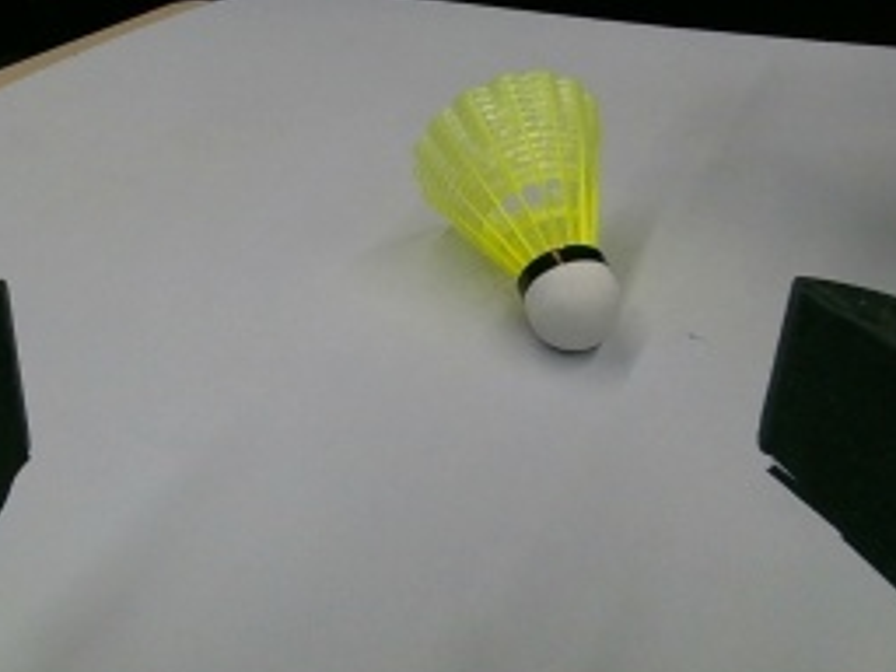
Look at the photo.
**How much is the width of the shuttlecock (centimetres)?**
approximately 4.6 centimeters

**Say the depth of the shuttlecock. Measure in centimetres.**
approximately 23.1 centimeters

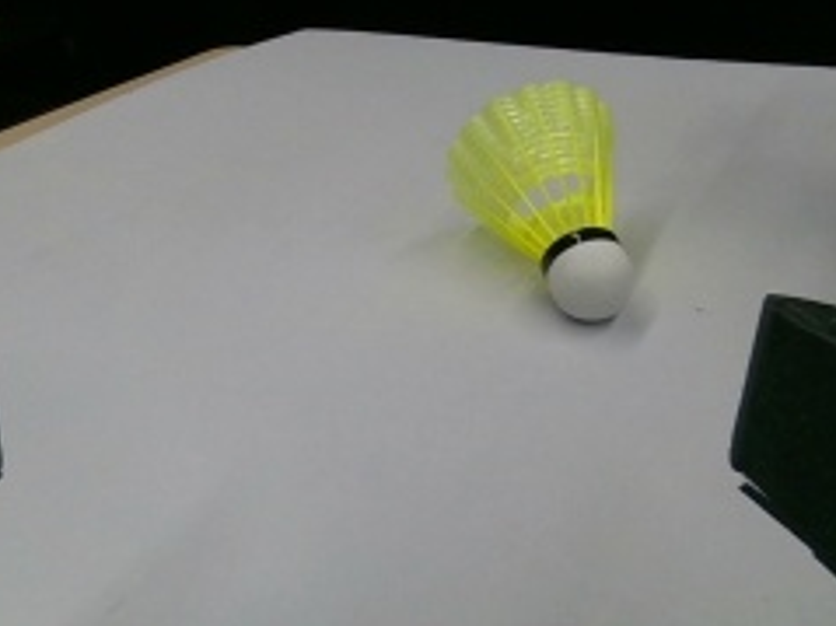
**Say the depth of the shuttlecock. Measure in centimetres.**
approximately 26.3 centimeters

